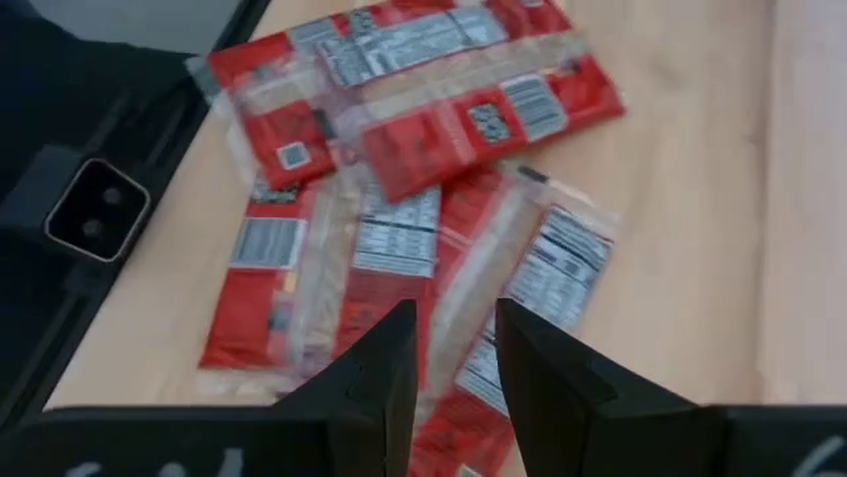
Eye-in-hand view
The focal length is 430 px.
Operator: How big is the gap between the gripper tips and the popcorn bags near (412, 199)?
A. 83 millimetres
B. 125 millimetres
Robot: B. 125 millimetres
